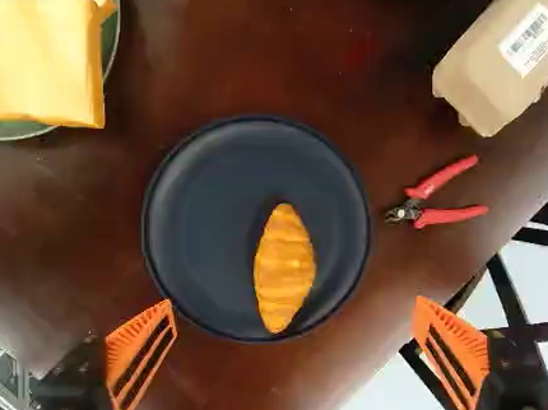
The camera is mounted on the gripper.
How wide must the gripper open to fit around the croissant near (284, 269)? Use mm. 67 mm
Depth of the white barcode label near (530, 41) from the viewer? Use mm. 281 mm
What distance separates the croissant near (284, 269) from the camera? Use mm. 322 mm
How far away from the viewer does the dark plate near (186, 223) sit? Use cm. 35.6 cm
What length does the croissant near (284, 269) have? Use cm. 14.2 cm
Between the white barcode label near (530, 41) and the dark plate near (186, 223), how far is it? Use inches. 15.6 in
